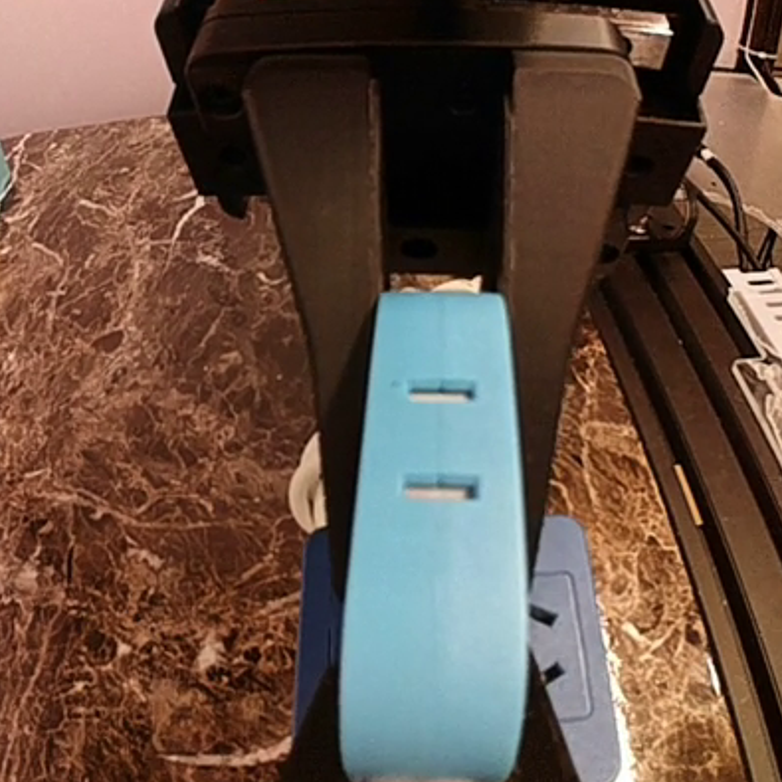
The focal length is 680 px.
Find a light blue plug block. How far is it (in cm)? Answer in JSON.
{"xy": [436, 666], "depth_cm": 5.4}
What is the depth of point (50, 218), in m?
0.423
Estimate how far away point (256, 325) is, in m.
0.329
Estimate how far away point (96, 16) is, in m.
0.558
